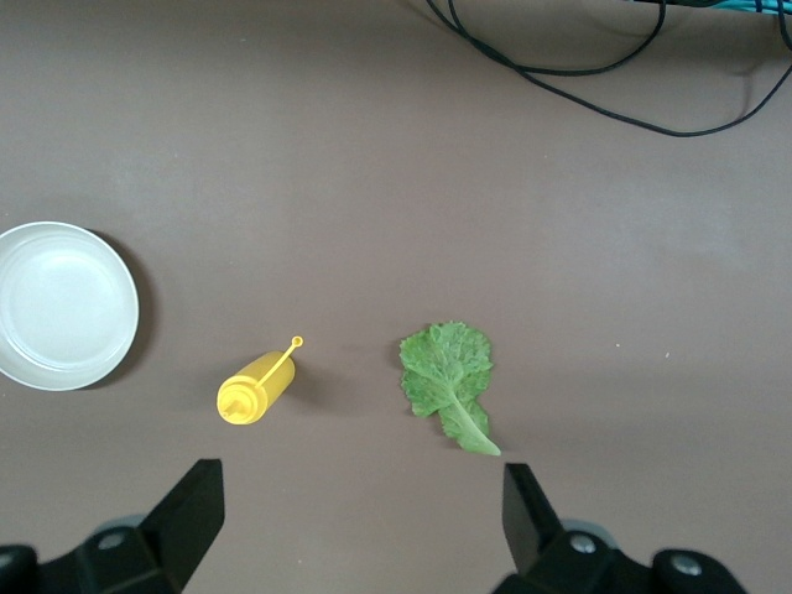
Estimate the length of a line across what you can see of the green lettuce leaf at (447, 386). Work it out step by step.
True size ≈ 14.0 cm
Opposite edges: (442, 323), (452, 439)
Size in pixels = sqrt((452 - 442)^2 + (439 - 323)^2) = 116 px
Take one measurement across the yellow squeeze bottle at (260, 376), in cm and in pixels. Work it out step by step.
True size ≈ 4.7 cm
Opposite edges: (251, 363), (277, 400)
Size in pixels = sqrt((277 - 251)^2 + (400 - 363)^2) = 45 px
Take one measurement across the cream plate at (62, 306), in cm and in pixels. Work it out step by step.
True size ≈ 19.7 cm
Opposite edges: (69, 224), (69, 390)
Size in pixels = 390 - 224 = 166 px
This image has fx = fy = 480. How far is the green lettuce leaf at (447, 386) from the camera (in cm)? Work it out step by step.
Depth = focal length * true size / size in pixels = 480 * 14.0 / 116 = 57.9 cm
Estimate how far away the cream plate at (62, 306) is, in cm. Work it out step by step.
Depth = focal length * true size / size in pixels = 480 * 19.7 / 166 = 57.0 cm
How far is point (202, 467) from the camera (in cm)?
14.1
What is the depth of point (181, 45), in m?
0.56
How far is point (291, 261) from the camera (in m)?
0.58
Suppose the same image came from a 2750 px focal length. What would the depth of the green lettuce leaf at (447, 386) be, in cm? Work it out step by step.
Depth = focal length * true size / size in pixels = 2750 * 14.0 / 116 = 331.9 cm
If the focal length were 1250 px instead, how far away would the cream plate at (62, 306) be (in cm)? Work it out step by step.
Depth = focal length * true size / size in pixels = 1250 * 19.7 / 166 = 148.3 cm
